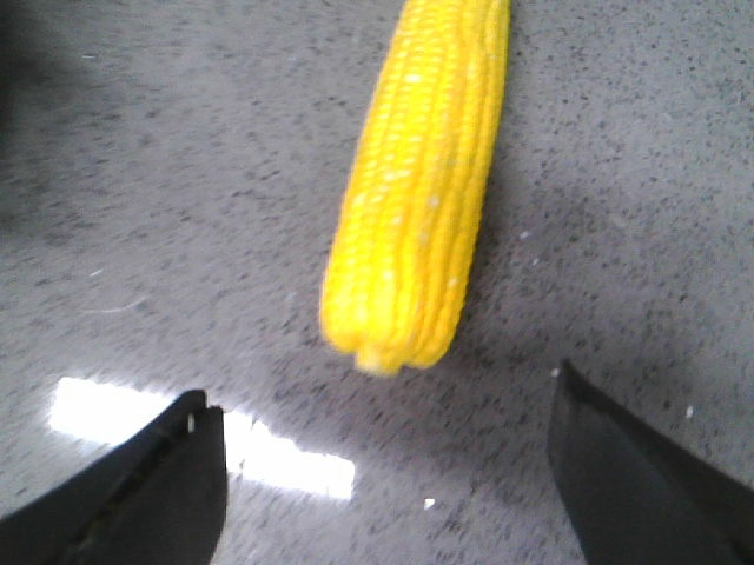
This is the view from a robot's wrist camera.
The arm's lateral step to align the jaws with the corn at (396, 276) is 0.4 centimeters right.
